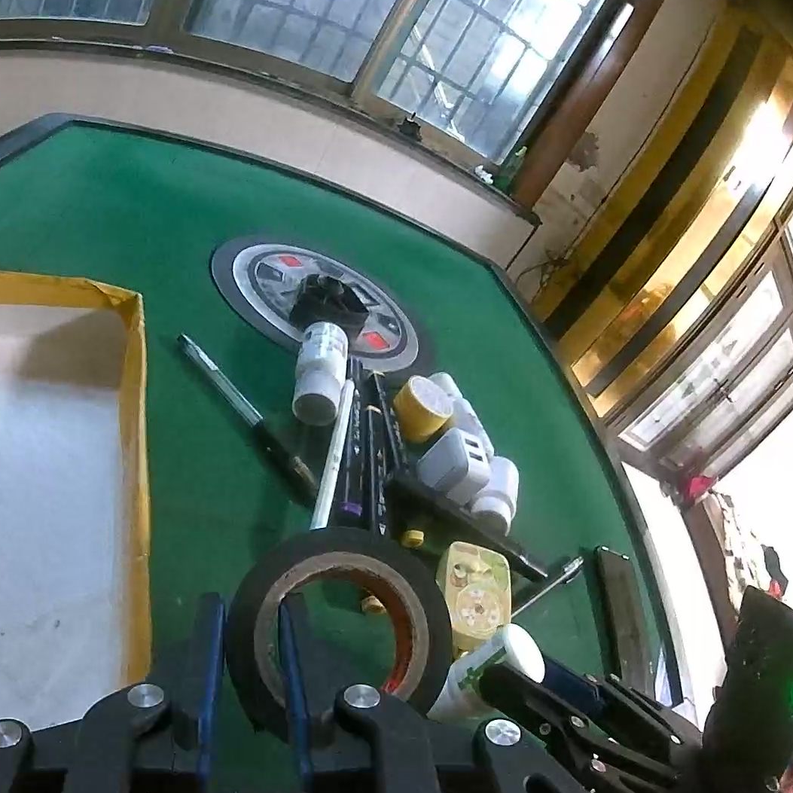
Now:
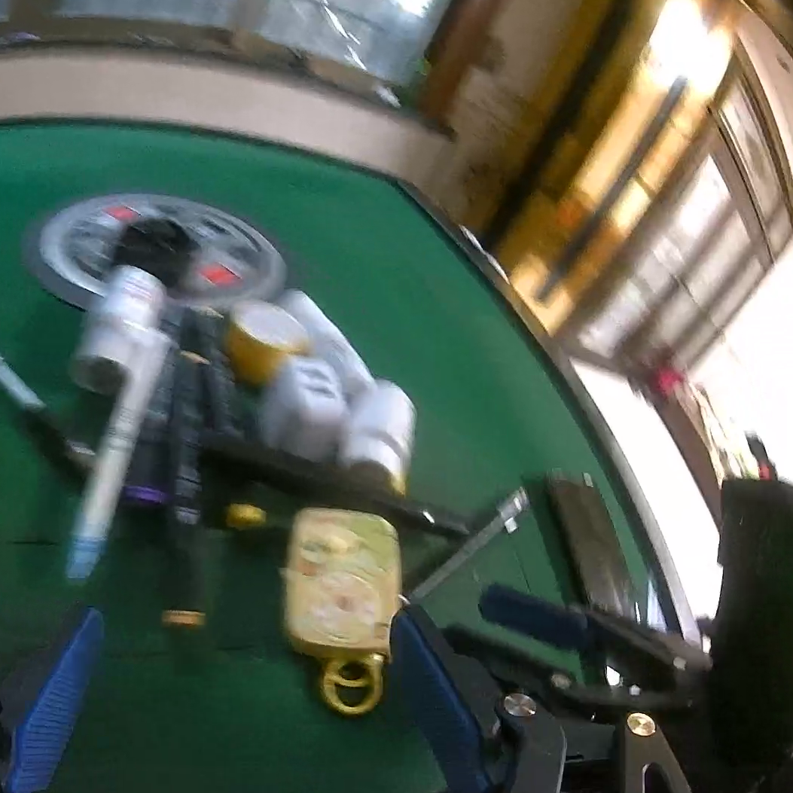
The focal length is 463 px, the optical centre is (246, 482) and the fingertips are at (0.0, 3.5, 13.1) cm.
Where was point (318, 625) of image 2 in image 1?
[464, 621]
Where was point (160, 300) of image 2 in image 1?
[347, 355]
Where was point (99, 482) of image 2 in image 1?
[325, 495]
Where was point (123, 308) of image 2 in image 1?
[333, 358]
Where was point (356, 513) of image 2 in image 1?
[485, 548]
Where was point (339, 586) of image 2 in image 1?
[476, 597]
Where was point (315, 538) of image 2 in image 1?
[461, 561]
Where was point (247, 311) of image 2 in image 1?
[413, 380]
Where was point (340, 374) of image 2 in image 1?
[483, 445]
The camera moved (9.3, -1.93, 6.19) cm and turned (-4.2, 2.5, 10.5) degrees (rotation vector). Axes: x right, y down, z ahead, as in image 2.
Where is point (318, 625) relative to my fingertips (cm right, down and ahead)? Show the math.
Same point in image 1: (464, 621)
Lens distortion: too large to triangulate
Estimated depth: about 17.6 cm
Right of the camera: about 2.8 cm
Down from the camera: about 5.7 cm
From the fingertips = (right, down, depth) - fingertips = (2.8, 5.7, 17.6) - (0.0, 3.5, 13.1) = (2.8, 2.2, 4.5) cm
Between the fingers? no
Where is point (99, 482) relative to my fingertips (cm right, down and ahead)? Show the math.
Same point in image 1: (325, 495)
Lens distortion: small
With the camera's turn undone = (325, 495) rotated by (4.2, -2.5, -10.5) degrees = (303, 449)
Parallax in x = 303 - 99 = 204 px
Pixels from centre = 303 - 246 = 57 px
Depth = (focal length * move right - pixels from centre * move ahead) / parallax = (463 * 9.3 - 57 * 6.19) / 204 = (4305.9 - 352.83) / 204 = 3953.07 / 204 = 19.4 cm
Right of the camera: about -6.4 cm
Down from the camera: about 0.0 cm
From the fingertips = (right, down, depth) - fingertips = (-6.4, 0.0, 19.4) - (0.0, 3.5, 13.1) = (-6.4, -3.5, 6.3) cm
Between the fingers? no
